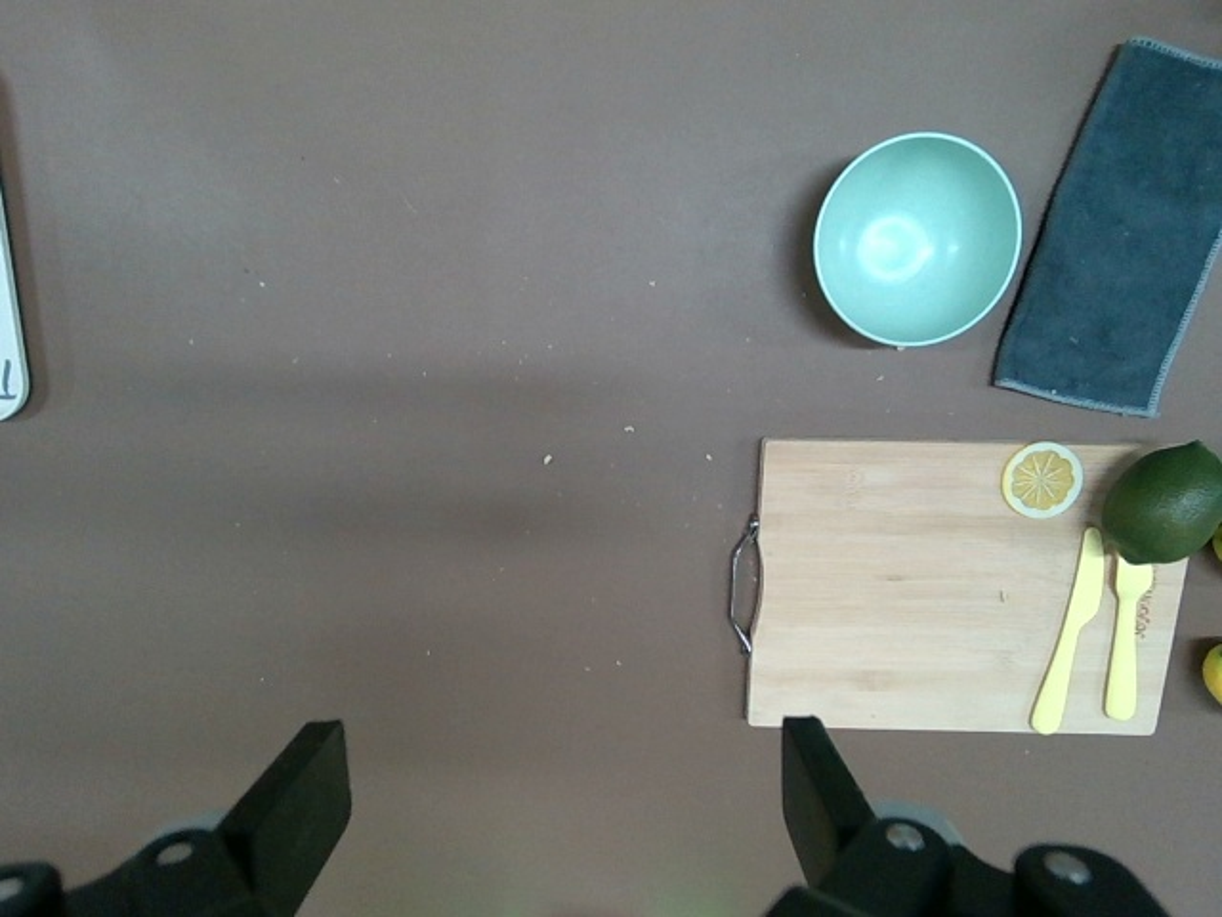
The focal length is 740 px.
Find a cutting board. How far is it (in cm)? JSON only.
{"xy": [913, 597], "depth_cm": 57.2}
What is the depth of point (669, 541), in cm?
58.1
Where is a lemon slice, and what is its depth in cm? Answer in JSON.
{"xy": [1041, 478], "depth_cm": 54.5}
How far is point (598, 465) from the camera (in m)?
0.569
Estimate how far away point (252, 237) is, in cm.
53.9
